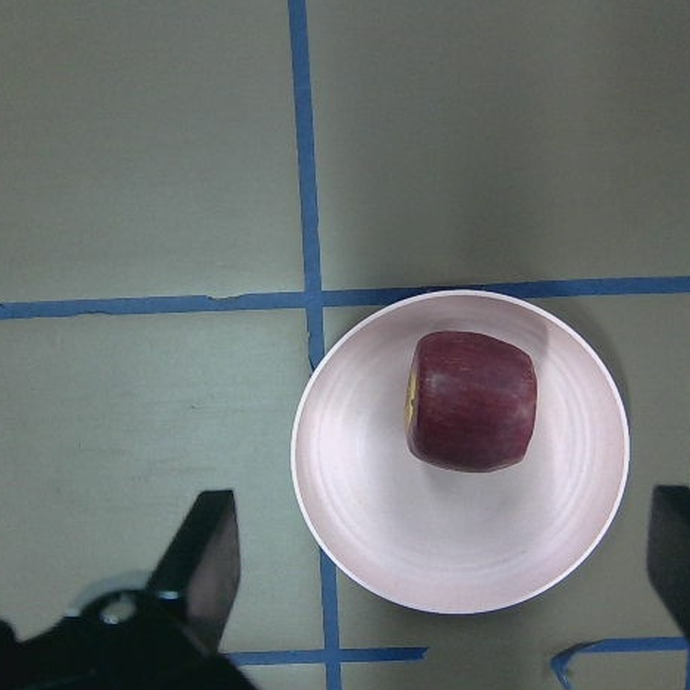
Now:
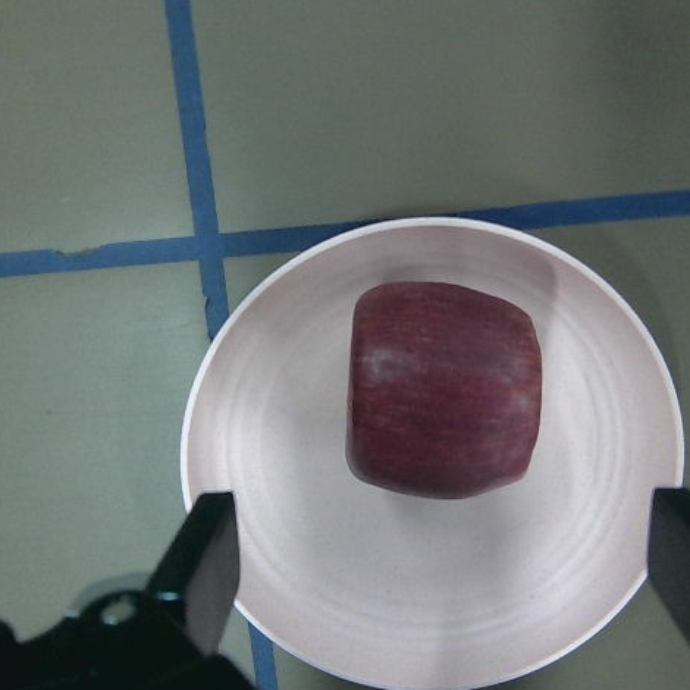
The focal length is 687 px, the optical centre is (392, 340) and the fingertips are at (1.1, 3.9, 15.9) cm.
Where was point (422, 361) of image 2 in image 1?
[463, 382]
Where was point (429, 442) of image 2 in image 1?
[465, 433]
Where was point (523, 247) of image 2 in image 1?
[527, 311]
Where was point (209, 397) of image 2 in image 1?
[311, 402]
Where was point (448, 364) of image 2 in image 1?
[479, 385]
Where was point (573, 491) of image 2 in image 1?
[554, 476]
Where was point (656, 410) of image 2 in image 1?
[613, 424]
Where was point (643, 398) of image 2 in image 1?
[604, 416]
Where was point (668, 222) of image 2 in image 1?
[625, 298]
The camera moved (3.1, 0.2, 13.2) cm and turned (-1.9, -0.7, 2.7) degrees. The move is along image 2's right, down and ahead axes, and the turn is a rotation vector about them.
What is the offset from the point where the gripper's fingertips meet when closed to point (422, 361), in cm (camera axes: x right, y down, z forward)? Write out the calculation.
In image 1: (463, 382)
Lens distortion: small
Corrected for the turn = (463, 382) rotated by (1.9, 0.7, -2.7) degrees = (473, 356)
Shift in x = 473 - 422 = 51 px
Pixels from centre = 473 - 392 = 81 px
Depth = (focal length * move right - pixels from centre * move ahead) / shift = (687 * 3.1 - 81 * 13.2) / 51 = (2129.7 - 1069.2) / 51 = 1060.5 / 51 = 20.8 cm
Right of the camera = (x - centre x) * depth / focal length = (422 - 392) * 20.8 / 687 = 0.9 cm
Down from the camera = (y - centre y) * depth / focal length = (361 - 340) * 20.8 / 687 = 0.6 cm
From the fingertips = (right, down, depth) - fingertips = (0.9, 0.6, 20.8) - (1.1, 3.9, 15.9) = (-0.2, -3.3, 4.9) cm
Would the fingertips close on that exact spot? no
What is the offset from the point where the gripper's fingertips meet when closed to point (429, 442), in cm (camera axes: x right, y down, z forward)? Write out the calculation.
In image 1: (465, 433)
Lens distortion: small
Corrected for the turn = (465, 433) rotated by (1.9, 0.7, -2.7) degrees = (477, 406)
Shift in x = 477 - 429 = 48 px
Pixels from centre = 477 - 392 = 85 px
Depth = (focal length * move right - pixels from centre * move ahead) / shift = (687 * 3.1 - 85 * 13.2) / 48 = (2129.7 - 1122) / 48 = 1007.7 / 48 = 21.0 cm
Right of the camera = (x - centre x) * depth / focal length = (429 - 392) * 21.0 / 687 = 1.1 cm
Down from the camera = (y - centre y) * depth / focal length = (442 - 340) * 21.0 / 687 = 3.1 cm
From the fingertips = (right, down, depth) - fingertips = (1.1, 3.1, 21.0) - (1.1, 3.9, 15.9) = (0.0, -0.8, 5.1) cm
Would the fingertips close on that exact spot? no
